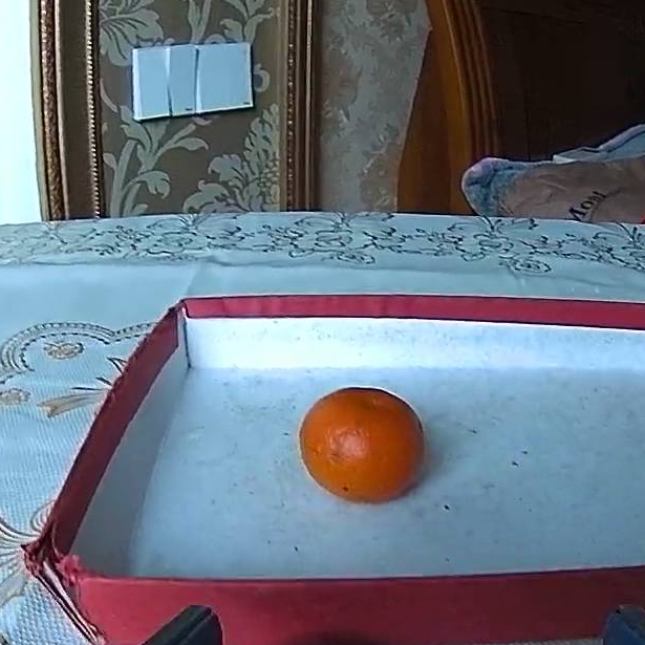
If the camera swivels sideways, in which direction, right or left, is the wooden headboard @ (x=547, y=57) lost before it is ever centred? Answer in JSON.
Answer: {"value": "left"}
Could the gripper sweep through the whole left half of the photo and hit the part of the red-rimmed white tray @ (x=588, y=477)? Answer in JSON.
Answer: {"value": "no"}
